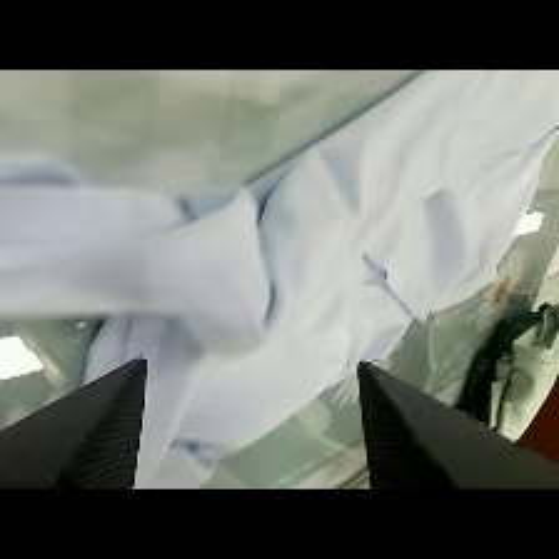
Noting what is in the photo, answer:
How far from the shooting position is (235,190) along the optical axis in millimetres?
304

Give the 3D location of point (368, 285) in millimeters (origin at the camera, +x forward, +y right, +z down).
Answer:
(460, 83, -3)

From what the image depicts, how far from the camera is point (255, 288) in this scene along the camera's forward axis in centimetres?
34.2

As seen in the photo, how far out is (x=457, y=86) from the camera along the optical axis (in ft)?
1.417

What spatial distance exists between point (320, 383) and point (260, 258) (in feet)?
0.525

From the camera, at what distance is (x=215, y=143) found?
11.01 inches

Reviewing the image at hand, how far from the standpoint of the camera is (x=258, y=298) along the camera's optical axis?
1.137 feet

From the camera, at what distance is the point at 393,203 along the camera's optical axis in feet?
1.435

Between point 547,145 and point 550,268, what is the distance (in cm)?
31.6

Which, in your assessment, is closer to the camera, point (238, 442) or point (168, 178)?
point (168, 178)

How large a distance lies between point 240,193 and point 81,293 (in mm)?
97

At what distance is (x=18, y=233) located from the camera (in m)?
0.226

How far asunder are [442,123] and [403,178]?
0.052 metres

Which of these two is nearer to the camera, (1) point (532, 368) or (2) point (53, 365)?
(2) point (53, 365)

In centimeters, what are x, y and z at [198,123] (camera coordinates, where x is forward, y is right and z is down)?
(26.6, -2.7, -7.3)

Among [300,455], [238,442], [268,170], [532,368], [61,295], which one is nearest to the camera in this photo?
[61,295]

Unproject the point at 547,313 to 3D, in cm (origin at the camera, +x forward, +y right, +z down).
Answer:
(85.3, 40.9, 3.4)

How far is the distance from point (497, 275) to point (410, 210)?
30.4cm

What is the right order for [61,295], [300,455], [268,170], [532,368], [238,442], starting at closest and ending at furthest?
1. [61,295]
2. [268,170]
3. [238,442]
4. [300,455]
5. [532,368]

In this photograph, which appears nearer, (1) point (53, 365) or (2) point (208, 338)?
(1) point (53, 365)

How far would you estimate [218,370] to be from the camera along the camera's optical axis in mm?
355

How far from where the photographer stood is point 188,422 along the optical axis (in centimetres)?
36.3

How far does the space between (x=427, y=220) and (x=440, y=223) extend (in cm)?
2.8
